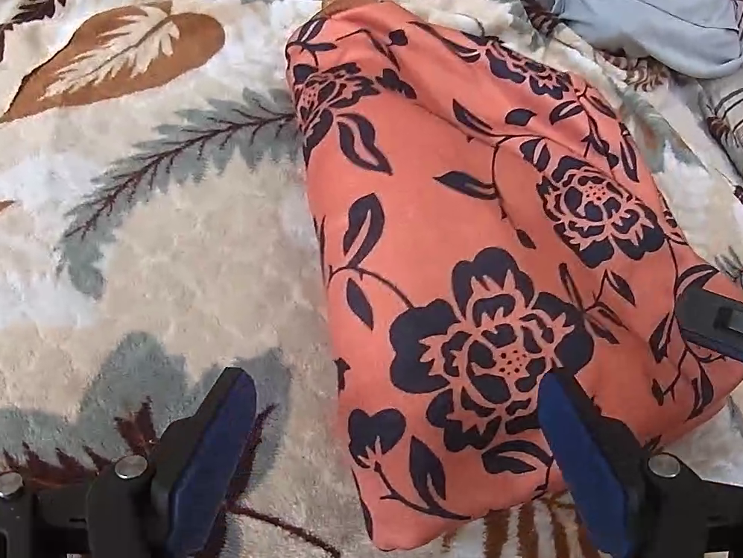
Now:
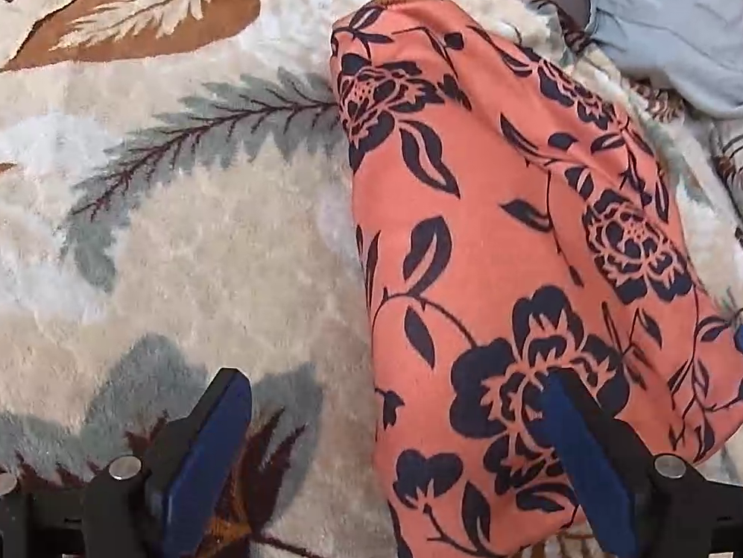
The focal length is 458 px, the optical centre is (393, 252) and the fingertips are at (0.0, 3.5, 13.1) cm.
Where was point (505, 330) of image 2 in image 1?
[444, 292]
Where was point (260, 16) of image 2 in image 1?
[225, 44]
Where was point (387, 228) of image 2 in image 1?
[330, 212]
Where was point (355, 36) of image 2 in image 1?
[304, 48]
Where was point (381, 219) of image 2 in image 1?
[325, 205]
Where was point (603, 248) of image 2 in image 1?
[562, 215]
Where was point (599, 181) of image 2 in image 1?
[557, 150]
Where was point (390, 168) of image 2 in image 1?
[330, 159]
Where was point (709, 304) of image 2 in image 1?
[690, 257]
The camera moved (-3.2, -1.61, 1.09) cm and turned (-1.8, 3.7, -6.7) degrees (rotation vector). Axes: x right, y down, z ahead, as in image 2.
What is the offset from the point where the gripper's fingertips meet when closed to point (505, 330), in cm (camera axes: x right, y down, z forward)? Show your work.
Match in image 1: (444, 292)
Lens distortion: small
Without the rotation = (444, 292) rotated by (1.8, -3.7, 6.7) degrees = (410, 281)
Disparity in x = 410 - 505 = -95 px
Pixels from centre = 410 - 393 = 17 px
Depth = (focal length · move right - pixels from centre · move ahead) / disparity = (458 · (-3.2) - 17 · 1.09) / (-95) = (-1465.6 - 18.53) / (-95) = -1484.13 / (-95) = 15.6 cm
Right of the camera ≈ 4.0 cm
Down from the camera ≈ 2.8 cm
Offset = (right, down, depth) - fingertips = (4.0, 2.8, 15.6) - (0.0, 3.5, 13.1) = (4.0, -0.7, 2.5) cm
Between the fingers? no
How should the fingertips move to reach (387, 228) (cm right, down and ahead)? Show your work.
Match in image 1: (330, 212)
Lens distortion: small
Without the rotation = (330, 212) rotated by (1.8, -3.7, 6.7) degrees = (305, 188)
Disparity in x = 305 - 387 = -82 px
Pixels from centre = 305 - 393 = -88 px
Depth = (focal length · move right - pixels from centre · move ahead) / disparity = (458 · (-3.2) - (-88) · 1.09) / (-82) = (-1465.6 - (-95.92)) / (-82) = -1369.68 / (-82) = 16.7 cm
Right of the camera = (x - centre x) · depth / focal length = (387 - 393) · 16.7 / 458 = -0.2 cm
Down from the camera = (y - centre y) · depth / focal length = (228 - 252) · 16.7 / 458 = -0.9 cm
Offset = (right, down, depth) - fingertips = (-0.2, -0.9, 16.7) - (0.0, 3.5, 13.1) = (-0.2, -4.4, 3.6) cm
Between the fingers? no
